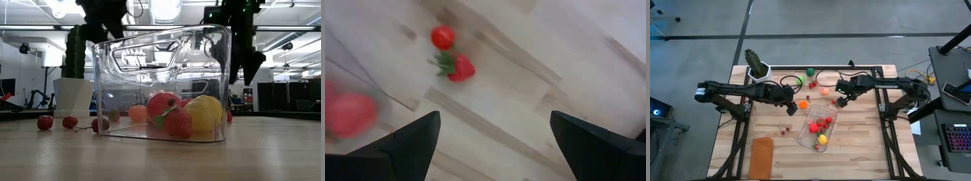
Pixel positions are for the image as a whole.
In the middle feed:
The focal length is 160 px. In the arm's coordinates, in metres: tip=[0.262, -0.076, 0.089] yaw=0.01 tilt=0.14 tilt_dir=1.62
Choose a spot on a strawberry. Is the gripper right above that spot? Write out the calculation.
Strawberry: at (460, 69)
Going straight down, the gripper lands at: (493, 87)
Error right in the picture ≈ -0.037 m
Error up in the picture ≈ 0.026 m
Picture right, in the arm's axes = (cos(yaw), sin(yaw)) = (cos(0.01), sin(0.01)) = (1.000, 0.010)
Picture up, in the arm's axes = (-sin(yaw), cos(yaw)) = (-0.010, 1.000)
Move = error right · picture right + error up · picture up = -0.037 · (1.000, 0.010) + 0.026 · (-0.010, 1.000) = (-0.037, 0.026) m
New position = tip + move = (0.262, -0.076) + (-0.037, 0.026) = (0.225, -0.050) m
Length of the move = √((-0.037)² + 0.026²) = 0.045 m
Lined up (within 0.02 m)? 0.045 ≥ 0.02, so no
